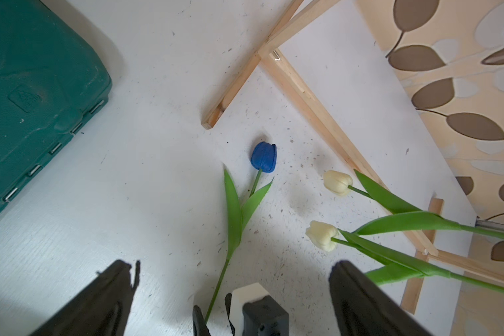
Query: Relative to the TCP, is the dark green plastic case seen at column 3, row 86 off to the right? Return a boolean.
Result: False
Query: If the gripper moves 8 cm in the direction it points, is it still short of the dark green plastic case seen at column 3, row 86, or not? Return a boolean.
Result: True
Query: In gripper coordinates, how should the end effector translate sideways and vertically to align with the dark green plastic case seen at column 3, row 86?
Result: 18.4 cm to the left, 4.8 cm up
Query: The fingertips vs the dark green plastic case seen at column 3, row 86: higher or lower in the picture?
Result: Lower
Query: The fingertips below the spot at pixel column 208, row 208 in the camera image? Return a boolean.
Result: True
